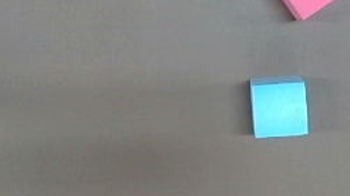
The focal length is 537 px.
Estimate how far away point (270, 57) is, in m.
0.651
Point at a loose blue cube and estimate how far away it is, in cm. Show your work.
Pixel: (279, 110)
Edges: (277, 77), (281, 136)
Apparent size = √((281 − 277)² + (136 − 77)²) = 59 px
True size ≈ 6.7 cm
Depth = focal length × true size ÷ apparent size = 537 × 6.7 ÷ 59 = 61.0 cm
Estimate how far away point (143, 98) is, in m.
0.663
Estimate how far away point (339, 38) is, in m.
0.645
